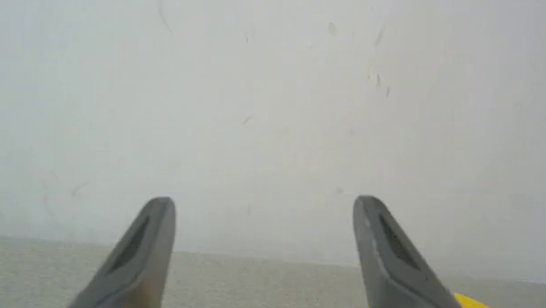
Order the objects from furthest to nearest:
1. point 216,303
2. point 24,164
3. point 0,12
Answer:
point 24,164 → point 0,12 → point 216,303

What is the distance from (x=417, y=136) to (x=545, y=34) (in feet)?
0.712

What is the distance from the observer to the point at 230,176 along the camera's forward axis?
0.582m

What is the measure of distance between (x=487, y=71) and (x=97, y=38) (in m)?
0.492

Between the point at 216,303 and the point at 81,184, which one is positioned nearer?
the point at 216,303

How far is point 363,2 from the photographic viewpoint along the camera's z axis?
53.0 cm

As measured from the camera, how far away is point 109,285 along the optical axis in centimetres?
7.8

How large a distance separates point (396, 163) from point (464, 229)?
16.7 cm

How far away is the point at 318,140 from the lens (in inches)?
23.00

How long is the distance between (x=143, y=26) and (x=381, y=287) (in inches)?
19.06

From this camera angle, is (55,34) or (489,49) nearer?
(55,34)

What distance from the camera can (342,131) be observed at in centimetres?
58.5

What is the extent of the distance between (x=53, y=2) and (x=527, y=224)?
724 millimetres

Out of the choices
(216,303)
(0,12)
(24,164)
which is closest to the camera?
(216,303)

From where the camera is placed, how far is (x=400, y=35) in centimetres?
55.1

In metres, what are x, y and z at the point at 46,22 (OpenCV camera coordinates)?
(-0.250, -0.145, 0.486)

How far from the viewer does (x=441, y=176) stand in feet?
2.070

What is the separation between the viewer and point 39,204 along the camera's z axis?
0.559 metres

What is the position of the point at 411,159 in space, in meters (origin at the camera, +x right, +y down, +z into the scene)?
(0.190, 0.008, 0.614)

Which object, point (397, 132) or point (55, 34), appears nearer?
point (55, 34)

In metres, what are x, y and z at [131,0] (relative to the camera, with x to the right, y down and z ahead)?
(-0.158, -0.170, 0.492)

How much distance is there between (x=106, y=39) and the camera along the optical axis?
502 mm

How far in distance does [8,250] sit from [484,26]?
23.52 inches
